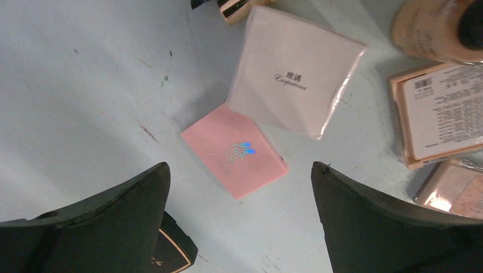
Input: Seen from in front of a backlit sign showing this photo, does the makeup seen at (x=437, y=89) appear to the right or left of the pink palette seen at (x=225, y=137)?
[A] right
[B] left
Output: A
Input: In a camera frame with z pointing forward, is the z-offset from the beige black-capped bottle seen at (x=437, y=33) to the pink palette negative or positive?
[A] negative
[B] positive
Output: B
Input: Is the right half of the image free of the makeup?
[A] no
[B] yes
Output: A
Input: Should I tell a person facing the camera to turn to their right from the pink palette to find the beige black-capped bottle seen at (x=437, y=33)?
[A] no
[B] yes
Output: A
